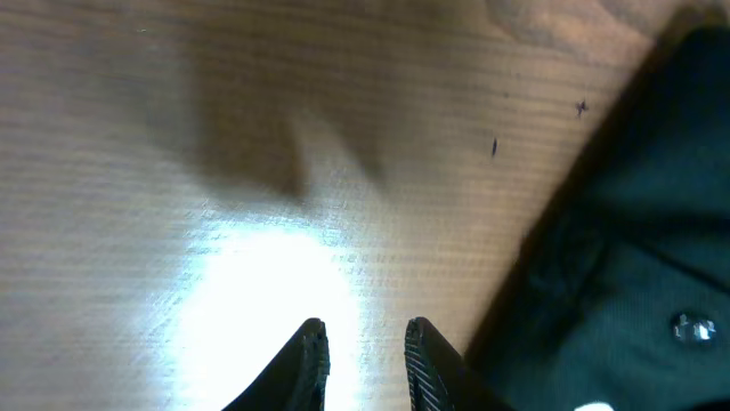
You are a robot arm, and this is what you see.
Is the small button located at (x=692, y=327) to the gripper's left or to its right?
Right, as far as I can tell.
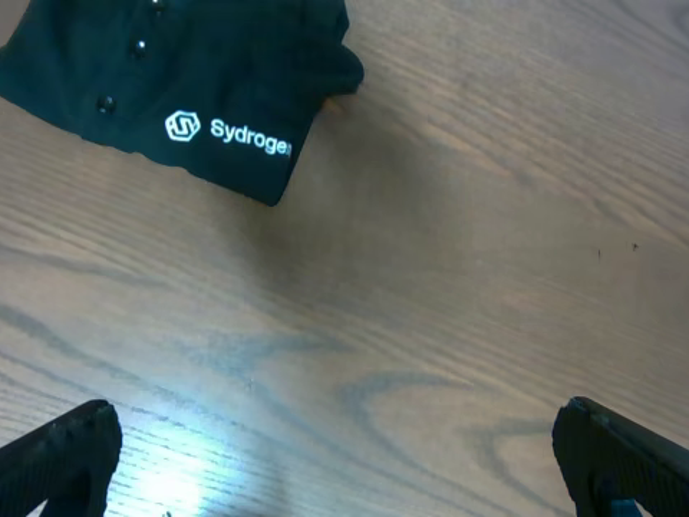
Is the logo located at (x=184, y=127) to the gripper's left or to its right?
Left, as far as I can tell.
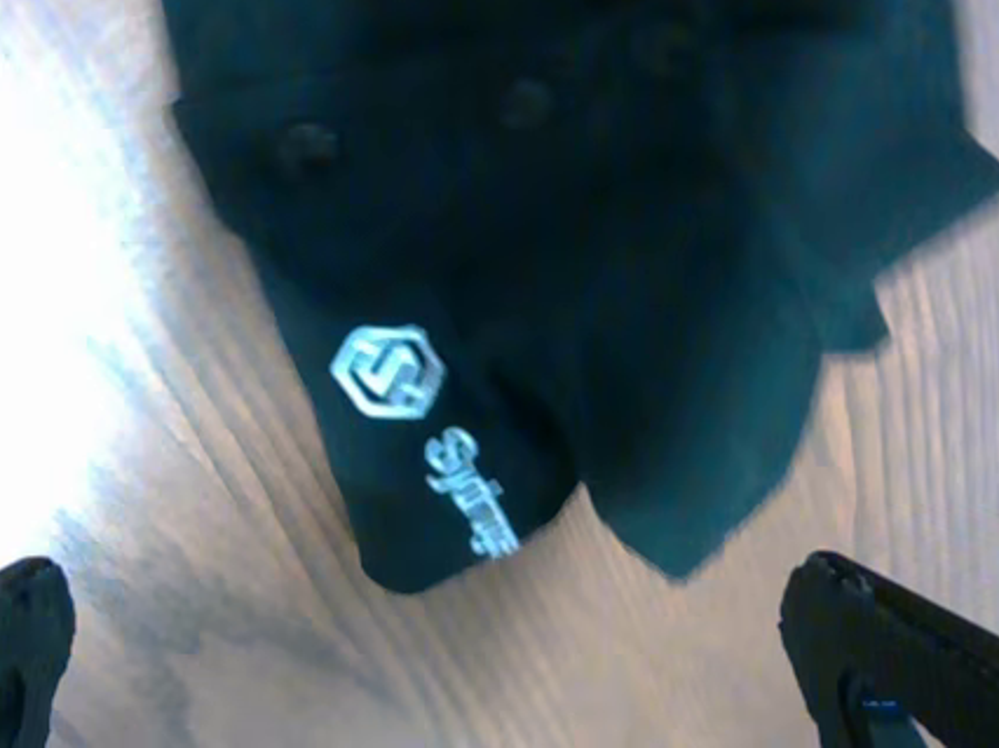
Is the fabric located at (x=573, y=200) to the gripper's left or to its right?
Right, as far as I can tell.
